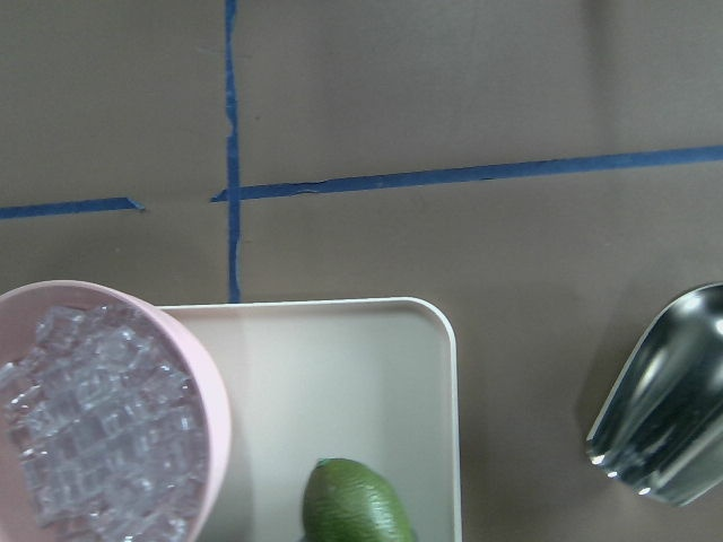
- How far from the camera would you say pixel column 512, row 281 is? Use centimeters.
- 36.8 centimeters.
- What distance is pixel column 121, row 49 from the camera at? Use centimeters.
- It's roughly 43.1 centimeters from the lens.
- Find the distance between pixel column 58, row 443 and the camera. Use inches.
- 14.0 inches or so.
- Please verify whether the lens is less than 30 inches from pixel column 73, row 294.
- Yes
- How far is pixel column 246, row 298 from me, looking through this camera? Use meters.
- Looks like 0.402 meters.
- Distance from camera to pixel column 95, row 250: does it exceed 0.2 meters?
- Yes
